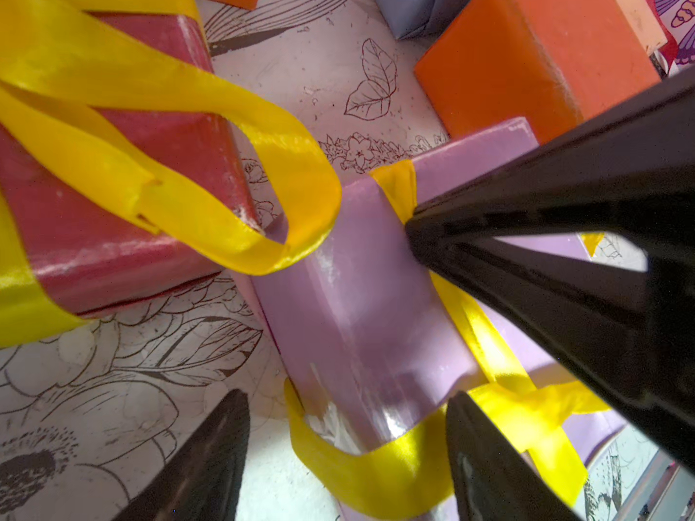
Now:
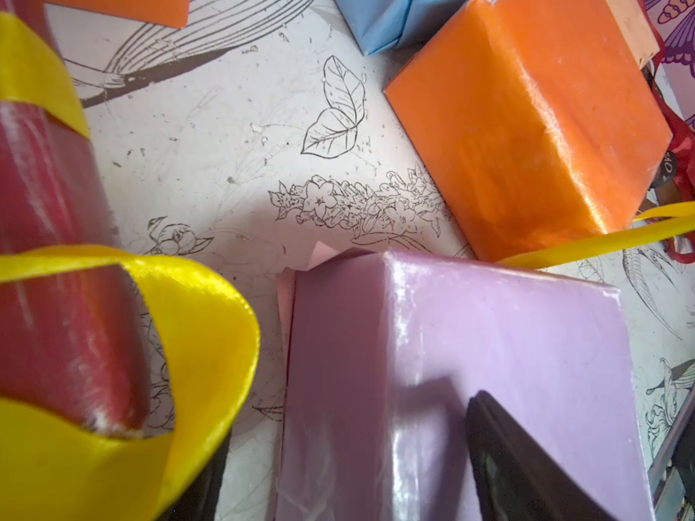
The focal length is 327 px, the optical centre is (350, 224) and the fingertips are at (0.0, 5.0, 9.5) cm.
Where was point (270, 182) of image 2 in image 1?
[319, 134]
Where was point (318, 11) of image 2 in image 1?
[357, 3]
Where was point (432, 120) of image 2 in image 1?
[455, 89]
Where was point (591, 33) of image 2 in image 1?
[596, 14]
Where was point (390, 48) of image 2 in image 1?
[417, 34]
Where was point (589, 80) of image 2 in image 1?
[594, 51]
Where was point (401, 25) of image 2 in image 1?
[428, 11]
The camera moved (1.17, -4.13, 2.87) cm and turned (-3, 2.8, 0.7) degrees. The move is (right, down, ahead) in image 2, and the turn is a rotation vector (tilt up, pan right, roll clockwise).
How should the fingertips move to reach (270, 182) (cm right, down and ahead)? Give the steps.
In image 1: (319, 134)
Lens distortion: small
Without the rotation = (319, 134) rotated by (3, -2.8, -0.7) degrees = (301, 115)
Disparity in y = 115 - 182 = -67 px
Pixels from centre = 115 - 224 = -109 px
Depth = (focal length * move down - pixels from centre * move ahead) / disparity = (327 * (-4.13) - (-109) * 2.87) / (-67) = (-1350.51 - (-312.83)) / (-67) = -1037.68 / (-67) = 15.5 cm
Right of the camera = (x - centre x) * depth / focal length = (270 - 350) * 15.5 / 327 = -3.8 cm
Down from the camera = (y - centre y) * depth / focal length = (182 - 224) * 15.5 / 327 = -2.0 cm
Offset = (right, down, depth) - fingertips = (-3.8, -2.0, 15.5) - (0.0, 5.0, 9.5) = (-3.8, -7.0, 6.0) cm
Would closing now pinch that exact spot? no
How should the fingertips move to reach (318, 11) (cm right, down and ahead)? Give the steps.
In image 1: (357, 3)
Lens distortion: small, but non-square pixels can throw off triangulation
Depth by eye ~ 20.1 cm
Right of the camera ~ -1.9 cm
Down from the camera ~ -12.3 cm
Offset = (right, down, depth) - fingertips = (-1.9, -12.3, 20.1) - (0.0, 5.0, 9.5) = (-1.9, -17.3, 10.6) cm
Would closing now pinch that exact spot? no
